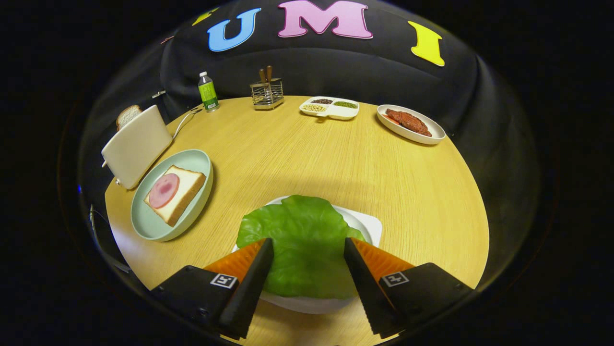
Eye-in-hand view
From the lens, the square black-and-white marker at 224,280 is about 2.4 in away.
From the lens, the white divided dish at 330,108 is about 15.1 in away.
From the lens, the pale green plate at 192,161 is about 9.3 in away.
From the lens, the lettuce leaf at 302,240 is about 5.2 in away.
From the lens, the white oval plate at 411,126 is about 12.1 in away.
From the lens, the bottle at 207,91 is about 16.0 in away.
